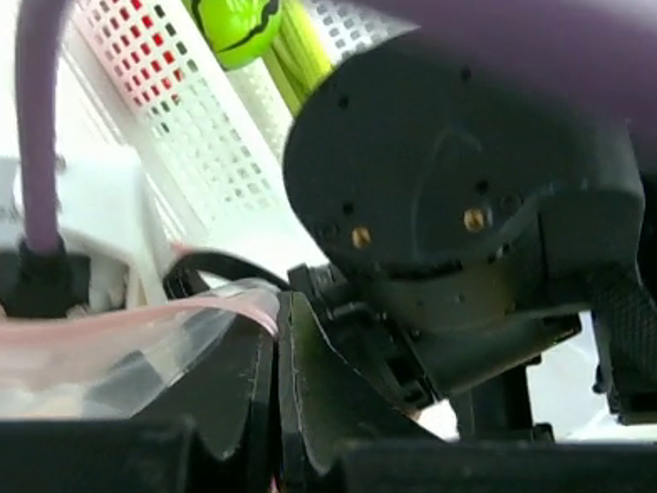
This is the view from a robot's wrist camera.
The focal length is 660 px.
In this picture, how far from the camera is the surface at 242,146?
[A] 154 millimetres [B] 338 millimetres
B
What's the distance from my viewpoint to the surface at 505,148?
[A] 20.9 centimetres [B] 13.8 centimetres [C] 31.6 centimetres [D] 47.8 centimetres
B
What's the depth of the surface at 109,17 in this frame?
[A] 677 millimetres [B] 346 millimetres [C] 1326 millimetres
B
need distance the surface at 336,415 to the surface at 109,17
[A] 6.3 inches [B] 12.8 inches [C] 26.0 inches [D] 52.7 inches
B
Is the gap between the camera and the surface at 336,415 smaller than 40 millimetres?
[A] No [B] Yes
A
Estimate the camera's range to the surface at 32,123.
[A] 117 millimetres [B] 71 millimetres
A
